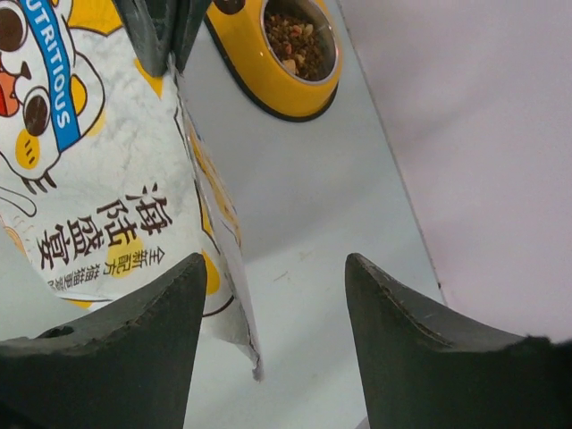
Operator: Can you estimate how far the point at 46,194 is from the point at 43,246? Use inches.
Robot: 1.3in
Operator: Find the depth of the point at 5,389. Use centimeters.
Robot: 4.4cm
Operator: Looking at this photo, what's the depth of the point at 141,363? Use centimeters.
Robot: 7.9cm
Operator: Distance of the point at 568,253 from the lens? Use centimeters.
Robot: 56.3cm
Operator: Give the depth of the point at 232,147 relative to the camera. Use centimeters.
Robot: 48.9cm
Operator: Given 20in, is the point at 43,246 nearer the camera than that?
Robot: Yes
